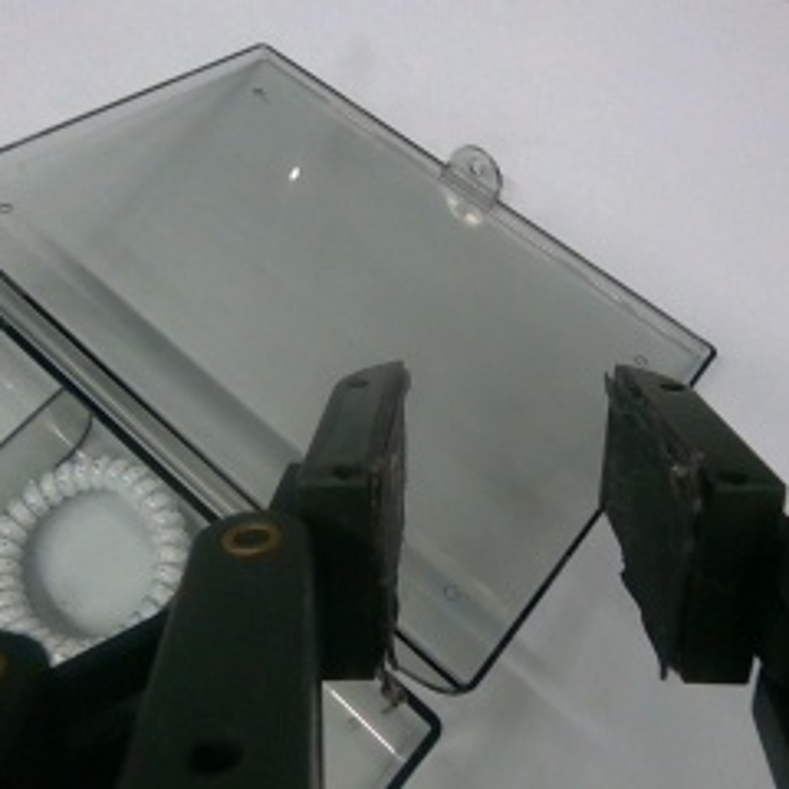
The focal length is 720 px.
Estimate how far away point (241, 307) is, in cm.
21.3
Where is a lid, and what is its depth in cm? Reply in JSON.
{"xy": [284, 281], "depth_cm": 21.6}
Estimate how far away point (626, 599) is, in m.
0.184
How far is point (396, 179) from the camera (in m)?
0.230
